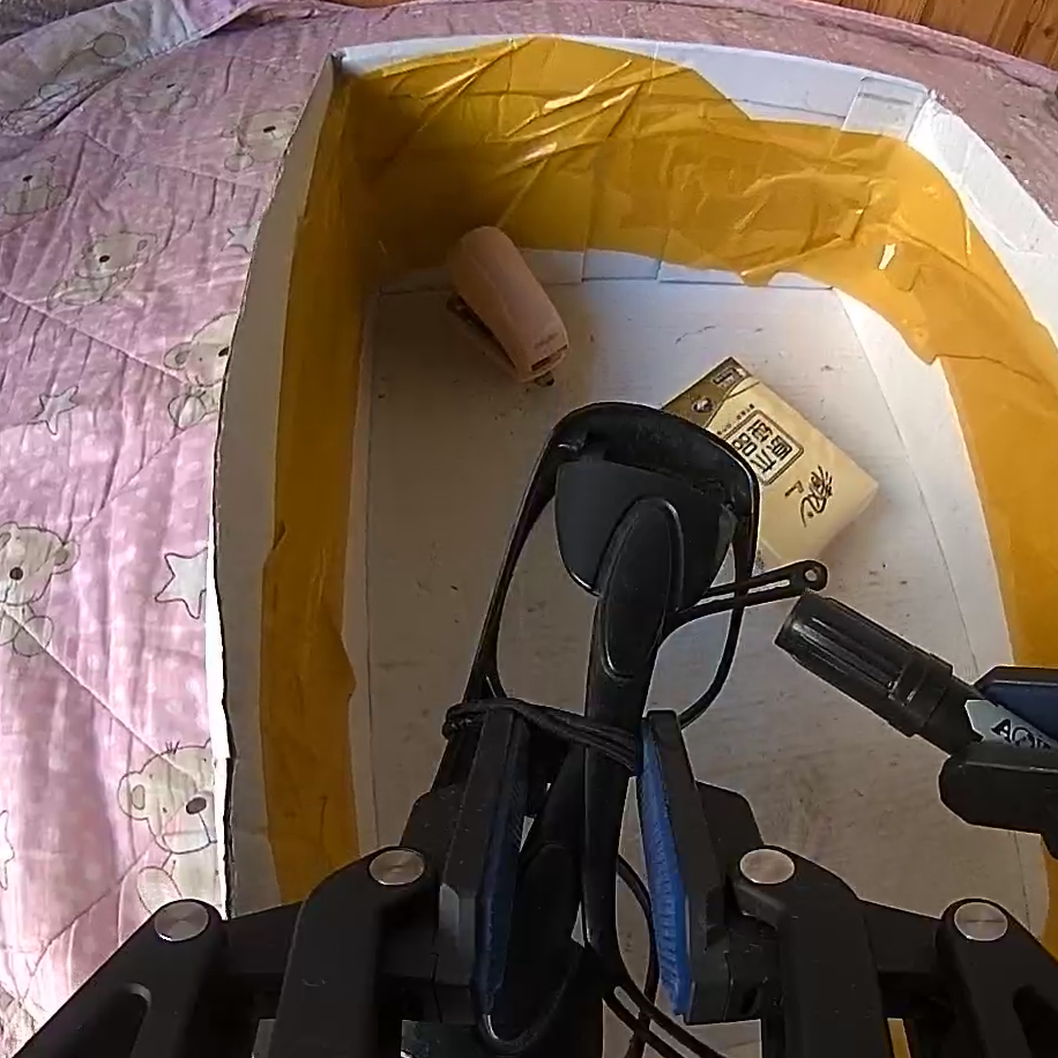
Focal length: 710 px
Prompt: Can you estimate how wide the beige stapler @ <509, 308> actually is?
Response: 0.029 metres

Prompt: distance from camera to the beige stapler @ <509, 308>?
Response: 0.251 metres

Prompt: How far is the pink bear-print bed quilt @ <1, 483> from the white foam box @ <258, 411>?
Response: 0.209 metres

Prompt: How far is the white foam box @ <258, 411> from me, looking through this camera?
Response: 0.138 metres

